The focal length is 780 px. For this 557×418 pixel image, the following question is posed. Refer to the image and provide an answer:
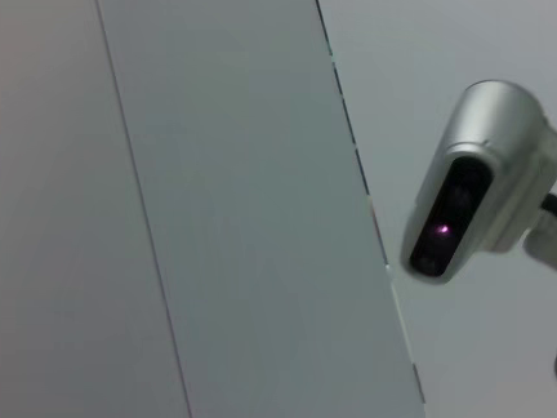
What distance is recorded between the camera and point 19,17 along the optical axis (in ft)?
1.73

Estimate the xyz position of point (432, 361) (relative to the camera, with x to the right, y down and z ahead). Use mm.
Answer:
(170, 170, 886)

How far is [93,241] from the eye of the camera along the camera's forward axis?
0.53m

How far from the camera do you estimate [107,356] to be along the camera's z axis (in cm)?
51.5

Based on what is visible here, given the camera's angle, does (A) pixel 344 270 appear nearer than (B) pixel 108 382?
No

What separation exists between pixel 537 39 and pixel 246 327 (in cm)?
42.4

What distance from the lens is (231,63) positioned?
741 mm

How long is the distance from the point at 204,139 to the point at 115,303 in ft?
0.64

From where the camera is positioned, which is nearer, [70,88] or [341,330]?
[70,88]

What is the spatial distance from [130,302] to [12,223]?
0.354 ft

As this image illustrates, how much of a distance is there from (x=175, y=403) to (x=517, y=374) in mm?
429

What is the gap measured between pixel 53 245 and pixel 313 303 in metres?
0.32

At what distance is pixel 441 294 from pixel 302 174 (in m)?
0.21

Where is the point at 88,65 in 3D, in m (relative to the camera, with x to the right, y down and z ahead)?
(-0.140, -0.106, 0.572)

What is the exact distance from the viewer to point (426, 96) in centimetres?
86.9

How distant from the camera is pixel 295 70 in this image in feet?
2.79

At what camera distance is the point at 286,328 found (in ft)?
2.32

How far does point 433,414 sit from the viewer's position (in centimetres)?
88.8

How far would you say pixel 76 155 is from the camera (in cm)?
53.7

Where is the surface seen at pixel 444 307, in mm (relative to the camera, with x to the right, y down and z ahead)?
(181, 108, 876)
